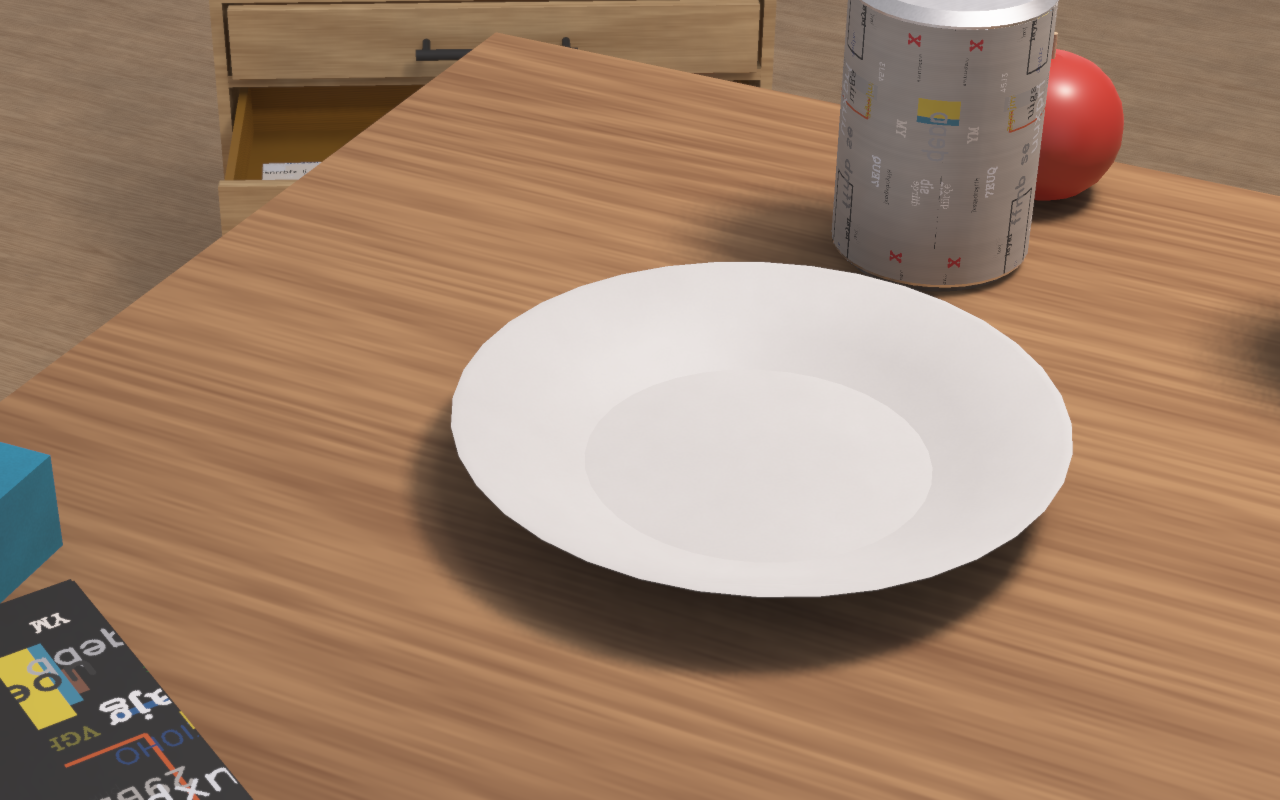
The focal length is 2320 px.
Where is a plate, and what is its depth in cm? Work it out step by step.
Location: (761, 429)
Opposite edges: (452, 429), (1071, 429)
Span in the image = 1071 − 452 = 619 px
Real span ≈ 19.5 cm
Depth = focal length × real span ÷ span in the image = 2320 × 19.5 ÷ 619 = 73.1 cm
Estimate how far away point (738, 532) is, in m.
0.715
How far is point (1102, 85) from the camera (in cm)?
89.1
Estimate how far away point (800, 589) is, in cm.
66.0
